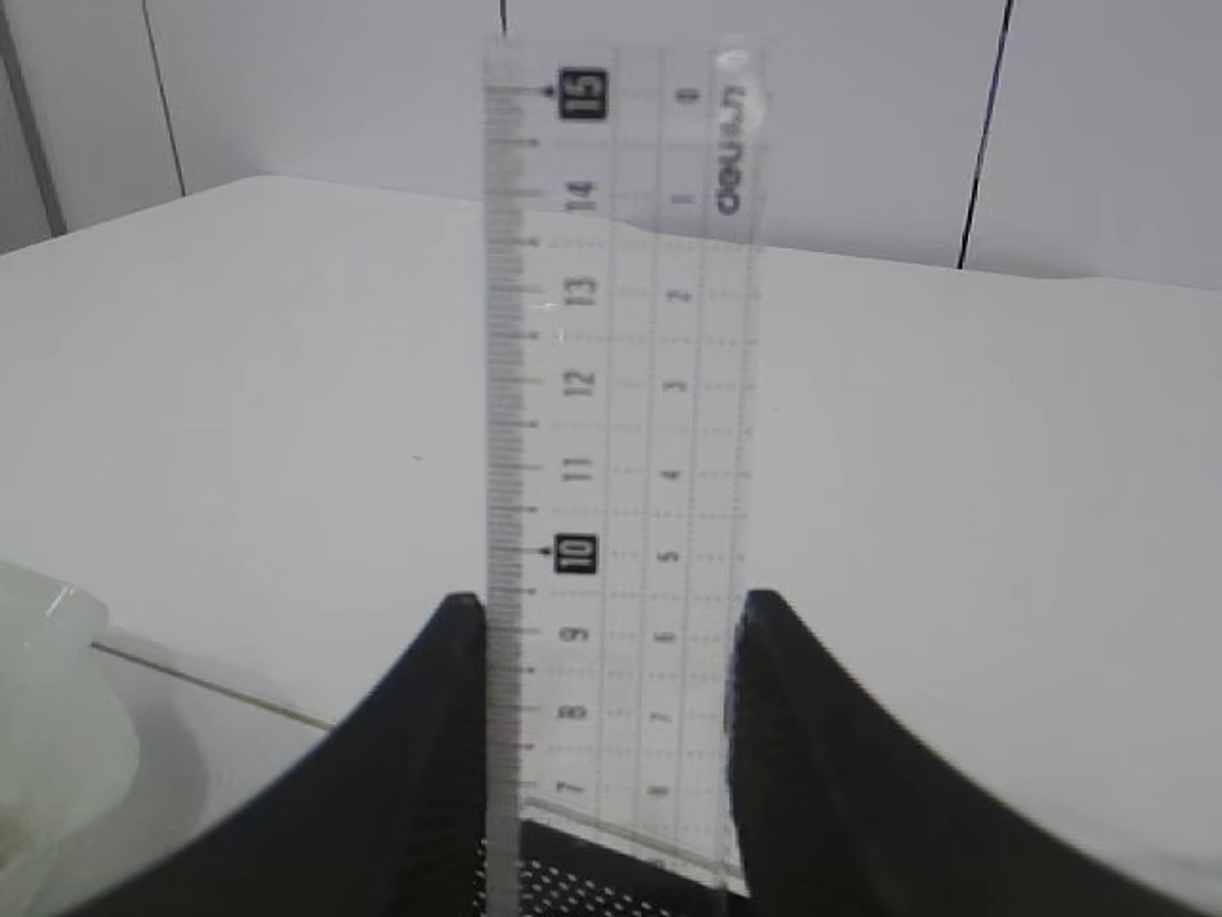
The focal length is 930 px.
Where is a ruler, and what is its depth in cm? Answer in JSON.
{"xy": [625, 151], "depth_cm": 10.3}
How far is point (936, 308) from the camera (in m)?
0.646
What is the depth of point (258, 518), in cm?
42.5
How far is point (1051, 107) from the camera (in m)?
0.659
